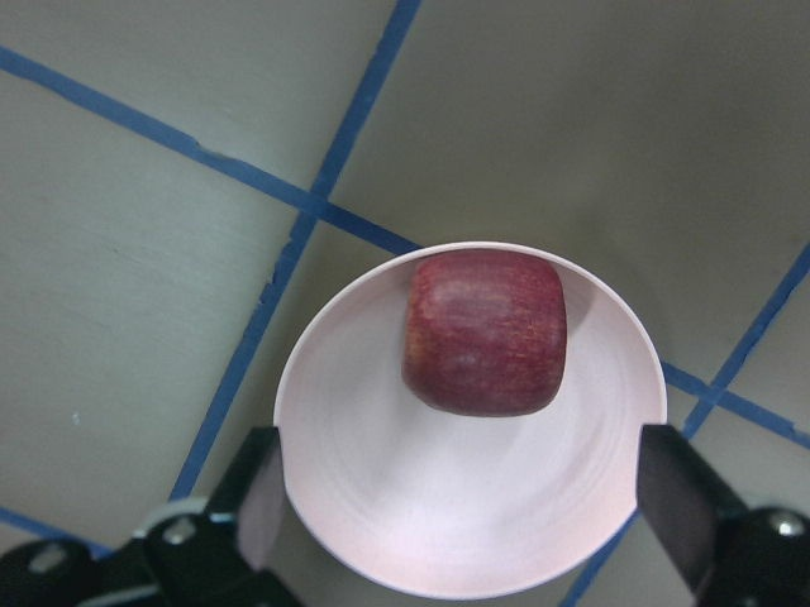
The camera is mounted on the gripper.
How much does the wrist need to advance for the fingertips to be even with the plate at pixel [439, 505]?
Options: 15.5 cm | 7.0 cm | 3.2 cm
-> 15.5 cm
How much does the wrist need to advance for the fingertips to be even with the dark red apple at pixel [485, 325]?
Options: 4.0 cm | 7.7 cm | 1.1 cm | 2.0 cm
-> 7.7 cm
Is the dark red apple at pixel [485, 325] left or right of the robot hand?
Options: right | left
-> right
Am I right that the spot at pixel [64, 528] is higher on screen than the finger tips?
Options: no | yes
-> no
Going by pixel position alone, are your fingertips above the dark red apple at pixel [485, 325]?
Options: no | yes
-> no
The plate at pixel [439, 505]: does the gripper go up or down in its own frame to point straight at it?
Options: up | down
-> down
